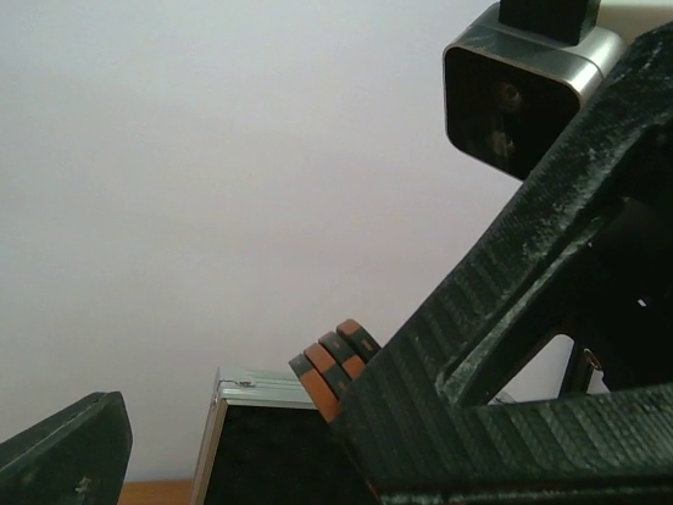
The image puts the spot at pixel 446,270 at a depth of 645 mm.
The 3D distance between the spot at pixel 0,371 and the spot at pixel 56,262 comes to 117 mm.
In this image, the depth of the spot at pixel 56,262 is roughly 455 mm.
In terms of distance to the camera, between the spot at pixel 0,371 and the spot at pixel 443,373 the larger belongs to the spot at pixel 0,371.
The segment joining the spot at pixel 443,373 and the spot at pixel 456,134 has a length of 99 mm.
